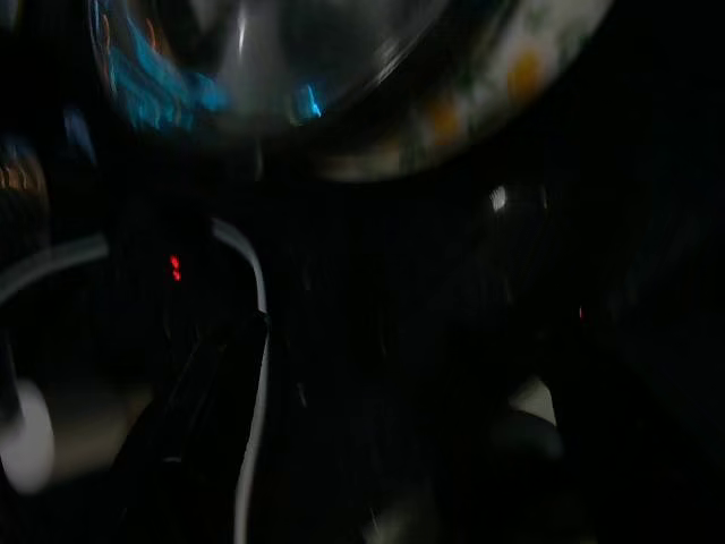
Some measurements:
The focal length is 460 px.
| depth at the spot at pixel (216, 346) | 8 cm |
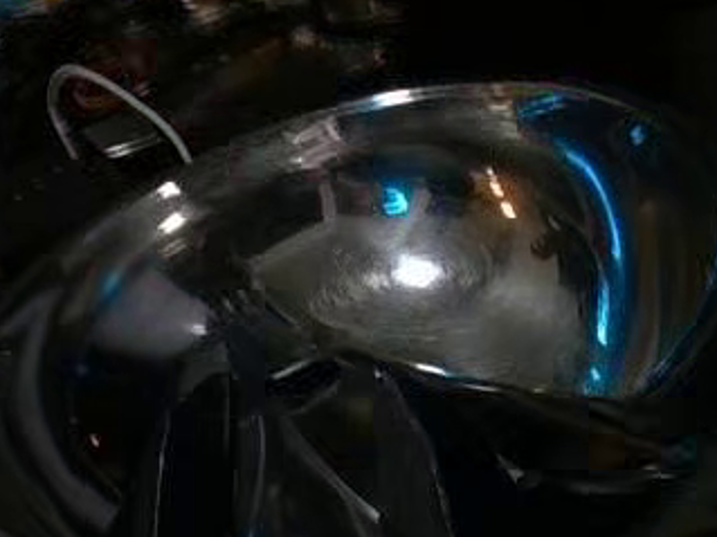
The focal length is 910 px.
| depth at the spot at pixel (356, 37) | 45 cm |
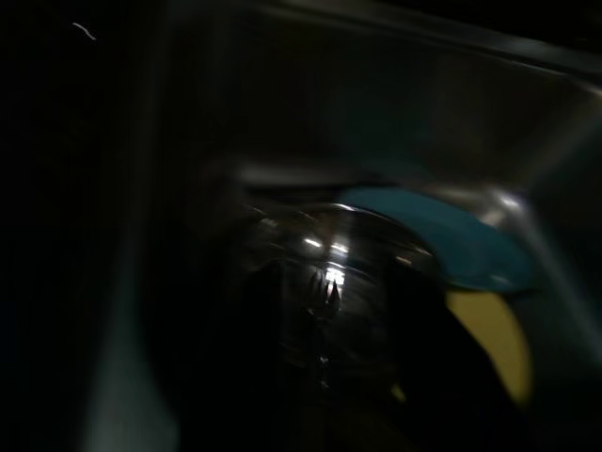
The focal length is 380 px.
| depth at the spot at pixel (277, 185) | 43 cm |
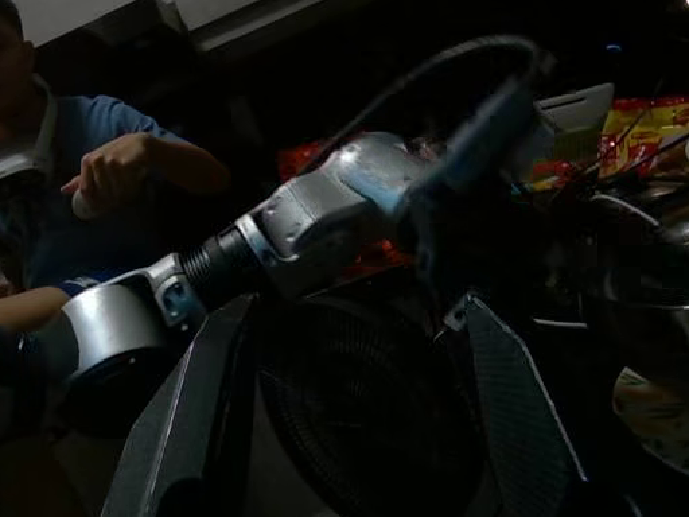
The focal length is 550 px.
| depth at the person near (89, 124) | 99 cm |
